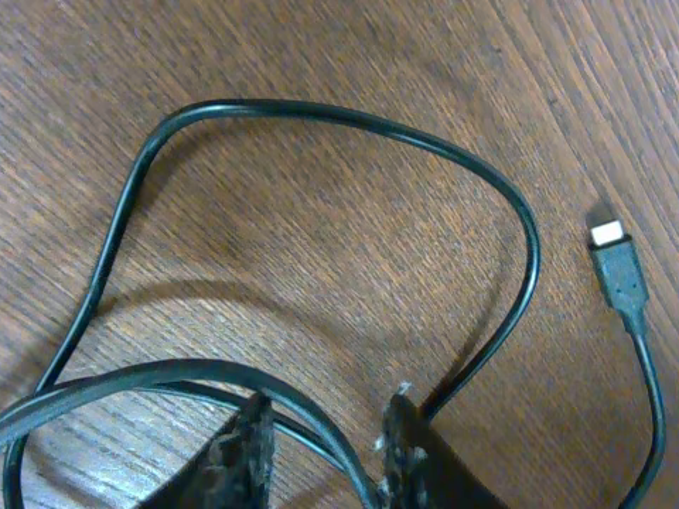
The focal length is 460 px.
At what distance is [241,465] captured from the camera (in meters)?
0.064

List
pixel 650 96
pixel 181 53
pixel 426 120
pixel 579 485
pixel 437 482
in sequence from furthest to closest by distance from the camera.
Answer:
pixel 579 485
pixel 650 96
pixel 426 120
pixel 181 53
pixel 437 482

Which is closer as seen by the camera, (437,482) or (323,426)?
(437,482)

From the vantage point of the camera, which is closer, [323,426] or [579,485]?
[323,426]

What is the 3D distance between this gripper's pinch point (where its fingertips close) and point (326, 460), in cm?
5.0

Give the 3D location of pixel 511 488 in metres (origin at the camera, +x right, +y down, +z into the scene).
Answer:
(0.061, 0.083, 0.161)

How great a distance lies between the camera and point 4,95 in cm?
9.8

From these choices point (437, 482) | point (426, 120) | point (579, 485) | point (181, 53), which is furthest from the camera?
point (579, 485)

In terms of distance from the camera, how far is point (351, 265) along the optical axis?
0.422ft

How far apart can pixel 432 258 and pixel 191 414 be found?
80 millimetres

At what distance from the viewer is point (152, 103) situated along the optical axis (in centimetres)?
10.7

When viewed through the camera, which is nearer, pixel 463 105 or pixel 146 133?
pixel 146 133

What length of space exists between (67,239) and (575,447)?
0.584ft

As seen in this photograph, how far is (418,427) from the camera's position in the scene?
0.077 metres

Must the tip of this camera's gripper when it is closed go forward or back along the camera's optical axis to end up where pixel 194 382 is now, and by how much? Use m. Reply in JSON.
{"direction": "forward", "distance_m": 0.025}

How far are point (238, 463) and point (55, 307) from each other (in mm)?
71

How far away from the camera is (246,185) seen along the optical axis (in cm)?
11.7

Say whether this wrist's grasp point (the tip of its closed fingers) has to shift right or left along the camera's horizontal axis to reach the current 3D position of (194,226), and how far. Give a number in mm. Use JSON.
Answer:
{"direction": "left", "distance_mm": 35}

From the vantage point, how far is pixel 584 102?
14.2 cm

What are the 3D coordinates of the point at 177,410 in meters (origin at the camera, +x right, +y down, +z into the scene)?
(-0.043, 0.041, 0.121)

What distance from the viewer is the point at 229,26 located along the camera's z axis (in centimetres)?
10.9

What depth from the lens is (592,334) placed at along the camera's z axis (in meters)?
0.160

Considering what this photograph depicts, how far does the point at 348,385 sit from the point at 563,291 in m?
0.079

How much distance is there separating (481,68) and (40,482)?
6.32 inches

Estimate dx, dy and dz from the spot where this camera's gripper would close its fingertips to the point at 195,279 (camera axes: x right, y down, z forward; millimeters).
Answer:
(-36, -28, 22)

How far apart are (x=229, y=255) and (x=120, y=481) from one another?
0.219 ft

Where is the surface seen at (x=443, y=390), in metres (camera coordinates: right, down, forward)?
(0.033, 0.043, 0.144)
